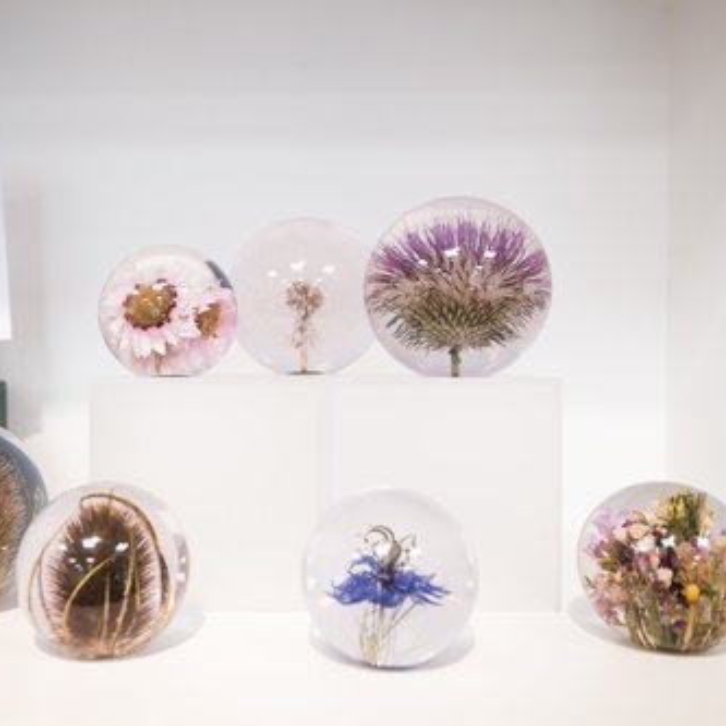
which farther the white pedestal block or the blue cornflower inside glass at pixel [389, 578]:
the white pedestal block
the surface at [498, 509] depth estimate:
0.537 meters
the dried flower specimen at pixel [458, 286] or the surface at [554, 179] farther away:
the surface at [554, 179]
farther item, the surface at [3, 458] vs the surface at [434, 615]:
the surface at [3, 458]
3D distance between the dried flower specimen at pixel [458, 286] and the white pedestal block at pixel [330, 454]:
0.097 meters
